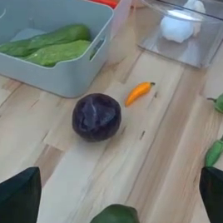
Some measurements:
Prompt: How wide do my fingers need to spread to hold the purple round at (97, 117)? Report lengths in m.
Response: 0.063 m.

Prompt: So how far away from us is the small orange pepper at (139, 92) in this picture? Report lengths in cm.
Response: 40.5 cm.

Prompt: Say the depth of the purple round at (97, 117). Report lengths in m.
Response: 0.331 m.

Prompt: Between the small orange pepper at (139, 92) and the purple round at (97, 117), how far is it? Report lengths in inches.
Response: 4.2 in.

